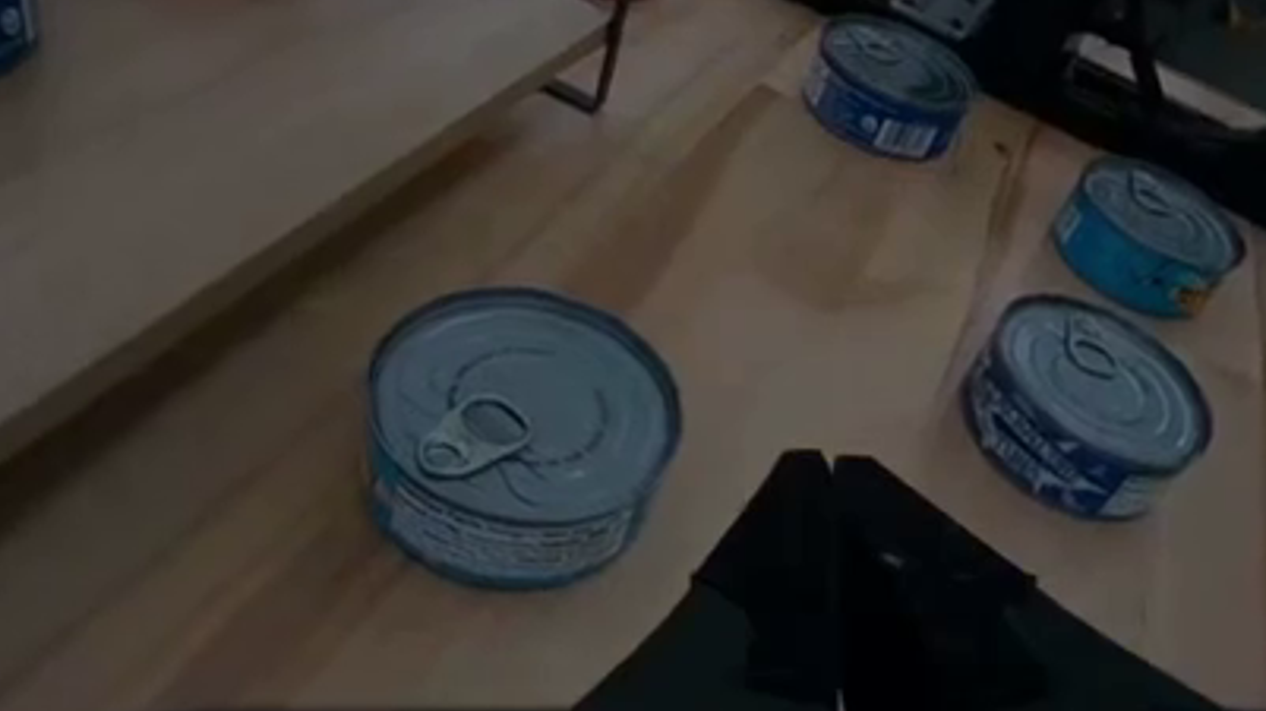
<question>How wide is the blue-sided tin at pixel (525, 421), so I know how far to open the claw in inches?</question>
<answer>3.1 inches</answer>
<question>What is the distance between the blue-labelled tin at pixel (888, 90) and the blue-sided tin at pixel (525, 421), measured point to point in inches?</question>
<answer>11.5 inches</answer>
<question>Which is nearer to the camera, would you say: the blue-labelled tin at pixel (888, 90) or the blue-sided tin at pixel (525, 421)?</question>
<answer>the blue-sided tin</answer>
